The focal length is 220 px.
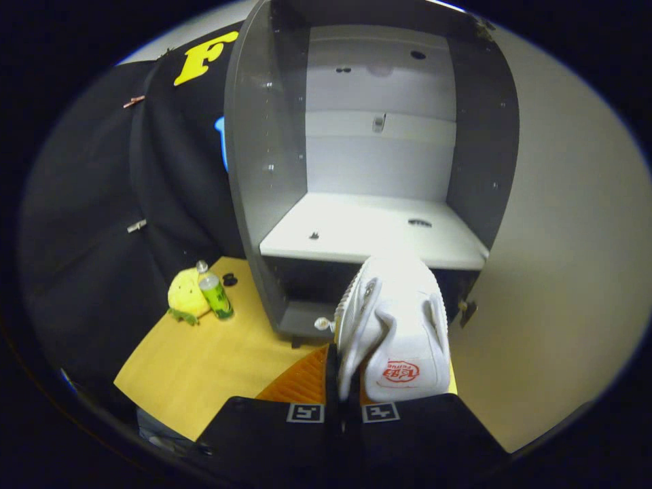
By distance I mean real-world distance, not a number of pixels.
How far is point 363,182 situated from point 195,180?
576mm

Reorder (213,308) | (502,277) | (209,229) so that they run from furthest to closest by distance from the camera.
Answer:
(209,229)
(213,308)
(502,277)

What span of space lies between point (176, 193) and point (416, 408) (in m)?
0.933

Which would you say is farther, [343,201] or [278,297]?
[343,201]

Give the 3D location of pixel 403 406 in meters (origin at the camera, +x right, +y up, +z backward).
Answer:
(0.028, -0.072, -0.060)

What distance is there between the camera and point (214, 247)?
82.0 centimetres

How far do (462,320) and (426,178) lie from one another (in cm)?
35.4

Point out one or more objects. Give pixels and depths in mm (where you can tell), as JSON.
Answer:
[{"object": "open shoe cabinet", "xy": [372, 169], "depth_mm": 466}, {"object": "white shoe", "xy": [393, 326]}, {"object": "shelf", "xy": [372, 234], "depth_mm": 330}]

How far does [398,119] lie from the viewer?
1.265ft

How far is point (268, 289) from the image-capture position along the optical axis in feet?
1.138

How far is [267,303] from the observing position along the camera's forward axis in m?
0.351

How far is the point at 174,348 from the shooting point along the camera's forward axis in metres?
0.427

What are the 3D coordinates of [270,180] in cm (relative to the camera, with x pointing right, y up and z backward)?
(-8.5, 11.1, -31.7)

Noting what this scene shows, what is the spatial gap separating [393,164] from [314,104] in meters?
0.238

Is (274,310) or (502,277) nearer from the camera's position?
(502,277)

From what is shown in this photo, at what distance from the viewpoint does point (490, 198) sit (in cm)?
26.9

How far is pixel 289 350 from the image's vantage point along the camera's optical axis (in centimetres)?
46.0

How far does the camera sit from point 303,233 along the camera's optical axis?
0.340 m
